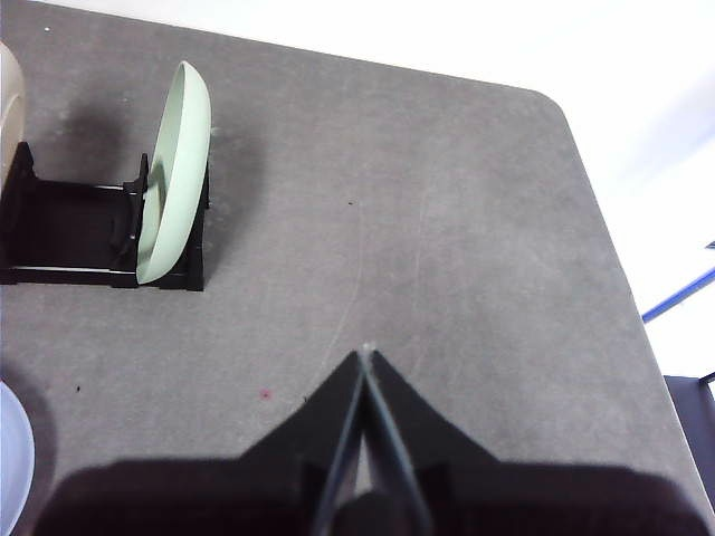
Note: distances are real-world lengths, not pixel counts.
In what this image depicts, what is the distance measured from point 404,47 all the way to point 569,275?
42.3 cm

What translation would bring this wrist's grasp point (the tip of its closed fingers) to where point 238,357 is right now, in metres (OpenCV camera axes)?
(-0.124, 0.063, 0.358)

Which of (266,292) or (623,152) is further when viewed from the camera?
(623,152)

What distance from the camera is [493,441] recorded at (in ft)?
1.69

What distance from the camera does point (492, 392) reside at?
544 mm

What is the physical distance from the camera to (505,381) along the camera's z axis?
21.85 inches

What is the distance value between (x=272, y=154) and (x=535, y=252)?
368 mm

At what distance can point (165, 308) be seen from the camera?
49.9 centimetres

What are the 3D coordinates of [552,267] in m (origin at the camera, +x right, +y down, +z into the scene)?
(0.245, 0.001, 0.666)

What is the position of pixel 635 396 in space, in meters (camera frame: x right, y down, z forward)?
(0.313, 0.152, 0.590)

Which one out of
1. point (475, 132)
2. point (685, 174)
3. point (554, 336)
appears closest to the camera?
point (554, 336)

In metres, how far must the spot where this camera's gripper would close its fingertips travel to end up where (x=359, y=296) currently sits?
0.43

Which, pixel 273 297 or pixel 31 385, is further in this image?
pixel 273 297

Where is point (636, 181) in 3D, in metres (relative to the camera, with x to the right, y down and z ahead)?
(0.534, -0.169, 1.003)

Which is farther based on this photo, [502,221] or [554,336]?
[502,221]

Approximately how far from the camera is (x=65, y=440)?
41.8cm

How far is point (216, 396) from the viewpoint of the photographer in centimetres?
46.6

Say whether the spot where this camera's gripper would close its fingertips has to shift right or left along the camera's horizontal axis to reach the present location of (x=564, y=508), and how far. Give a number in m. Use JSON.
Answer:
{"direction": "right", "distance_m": 0.021}

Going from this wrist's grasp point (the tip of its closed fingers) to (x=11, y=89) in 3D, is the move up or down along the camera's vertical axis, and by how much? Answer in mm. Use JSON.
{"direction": "up", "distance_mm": 169}

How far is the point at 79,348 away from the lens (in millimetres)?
458

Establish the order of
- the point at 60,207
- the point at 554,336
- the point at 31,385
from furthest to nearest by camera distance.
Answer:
the point at 554,336 → the point at 60,207 → the point at 31,385

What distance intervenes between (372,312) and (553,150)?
44.8 centimetres

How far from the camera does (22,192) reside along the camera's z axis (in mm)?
496

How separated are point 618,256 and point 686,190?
43.1 cm

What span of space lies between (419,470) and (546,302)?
1.972ft

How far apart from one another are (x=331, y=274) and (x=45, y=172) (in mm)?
324

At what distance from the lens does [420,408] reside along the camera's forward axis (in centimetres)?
9.7
